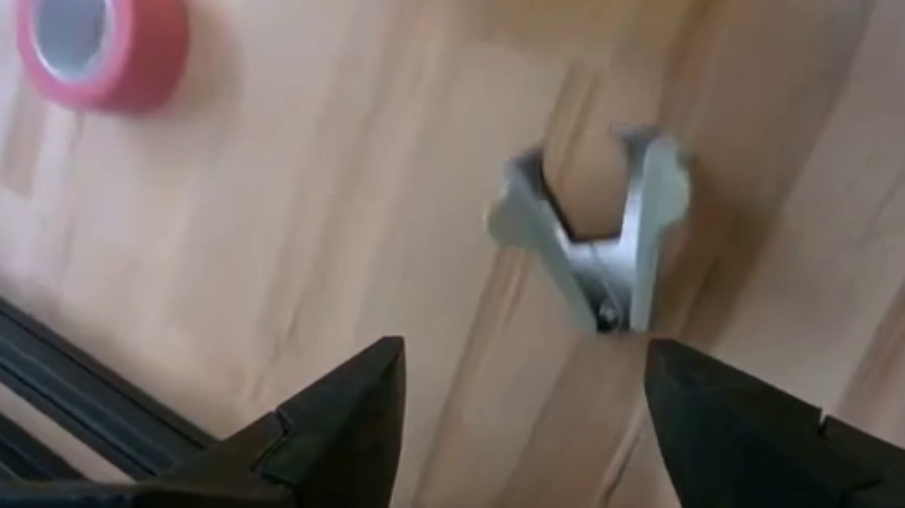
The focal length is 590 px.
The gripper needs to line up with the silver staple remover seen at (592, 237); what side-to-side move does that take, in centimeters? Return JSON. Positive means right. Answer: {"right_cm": 2.6}
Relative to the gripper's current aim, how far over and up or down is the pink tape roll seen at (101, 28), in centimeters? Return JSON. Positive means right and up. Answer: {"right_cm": -14.3, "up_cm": 6.6}
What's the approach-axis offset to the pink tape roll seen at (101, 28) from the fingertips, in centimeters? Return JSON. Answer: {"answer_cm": 12.9}
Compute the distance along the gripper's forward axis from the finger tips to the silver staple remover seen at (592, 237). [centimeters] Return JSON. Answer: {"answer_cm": 7.1}
